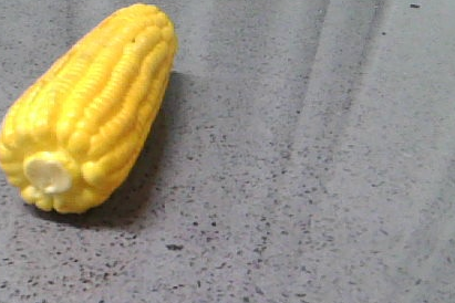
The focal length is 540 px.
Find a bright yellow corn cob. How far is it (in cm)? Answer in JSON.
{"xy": [90, 106], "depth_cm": 19.9}
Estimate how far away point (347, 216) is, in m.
0.23
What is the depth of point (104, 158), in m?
0.20
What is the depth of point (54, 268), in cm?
19.2
